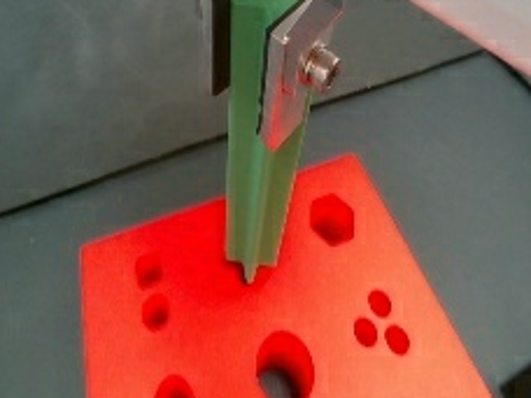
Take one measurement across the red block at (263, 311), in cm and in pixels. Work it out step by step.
Real size ≈ 23.7 cm
Edge pixels: (85, 311), (441, 311)
Size in the image = 441 − 85 = 356 px
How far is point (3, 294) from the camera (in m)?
0.301
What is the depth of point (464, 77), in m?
0.442
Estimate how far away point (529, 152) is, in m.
0.381
